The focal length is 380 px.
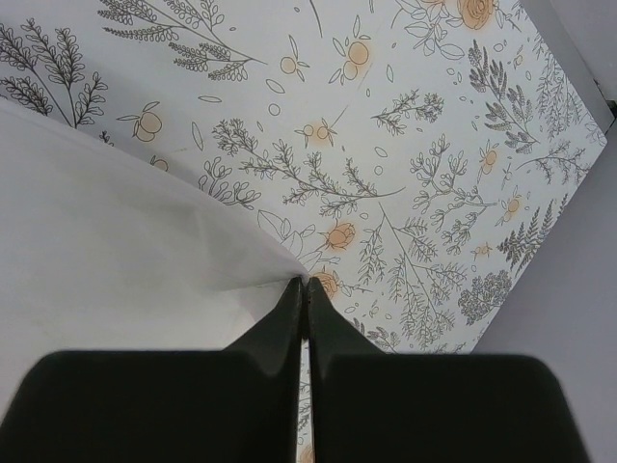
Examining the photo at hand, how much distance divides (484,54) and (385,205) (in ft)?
0.384

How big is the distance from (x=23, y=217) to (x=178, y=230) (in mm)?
66

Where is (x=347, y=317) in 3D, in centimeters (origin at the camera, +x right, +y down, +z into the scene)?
(2.8, 5.9, 27.3)

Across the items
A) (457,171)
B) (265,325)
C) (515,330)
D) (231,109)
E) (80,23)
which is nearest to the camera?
(265,325)

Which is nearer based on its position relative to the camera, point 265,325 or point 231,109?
point 265,325

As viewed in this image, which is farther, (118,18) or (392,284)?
(392,284)

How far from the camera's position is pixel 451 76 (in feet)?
0.782

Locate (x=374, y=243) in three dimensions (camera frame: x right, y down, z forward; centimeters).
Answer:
(4.5, 0.5, 25.9)

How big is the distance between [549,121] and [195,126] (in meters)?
0.273

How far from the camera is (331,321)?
98 mm

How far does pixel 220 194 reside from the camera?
19.9 centimetres

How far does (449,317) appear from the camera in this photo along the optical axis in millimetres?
329

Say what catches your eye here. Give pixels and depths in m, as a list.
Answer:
- table (404, 145): 0.241 m
- shirt (116, 241): 0.185 m

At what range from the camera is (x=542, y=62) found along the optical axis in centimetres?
26.9

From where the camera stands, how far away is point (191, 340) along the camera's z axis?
0.726 ft

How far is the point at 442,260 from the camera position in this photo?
0.297m

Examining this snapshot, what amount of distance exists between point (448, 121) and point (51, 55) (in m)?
0.220

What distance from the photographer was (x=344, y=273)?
0.257 metres
